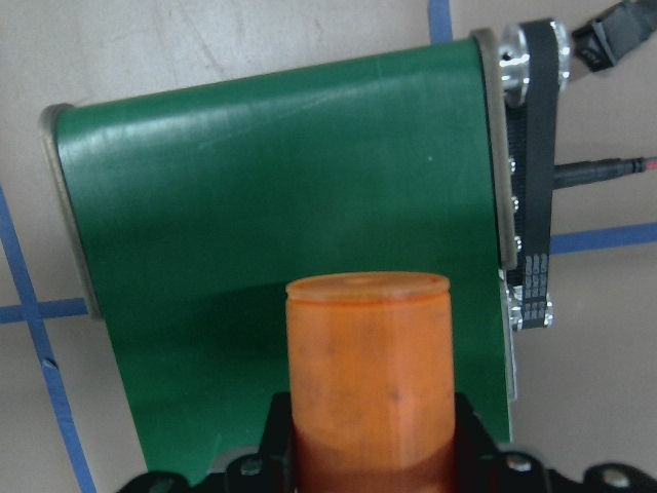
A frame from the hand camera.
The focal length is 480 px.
In the wrist view, the vertical jog that puts the tool tip in line with the orange cylinder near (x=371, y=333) is 4.1 cm up.
